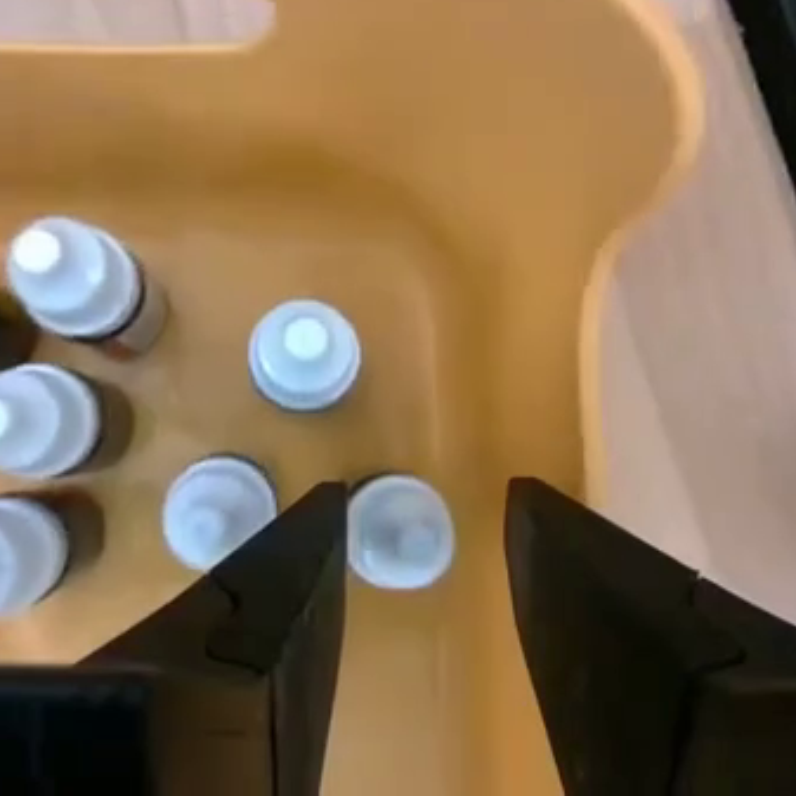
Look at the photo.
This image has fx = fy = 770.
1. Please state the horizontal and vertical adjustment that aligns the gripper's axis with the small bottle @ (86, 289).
Go 50 millimeters left and 30 millimeters up.
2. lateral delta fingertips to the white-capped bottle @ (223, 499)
31 millimeters left, roughly.
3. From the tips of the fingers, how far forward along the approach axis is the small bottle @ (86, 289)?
Something like 11 millimeters.
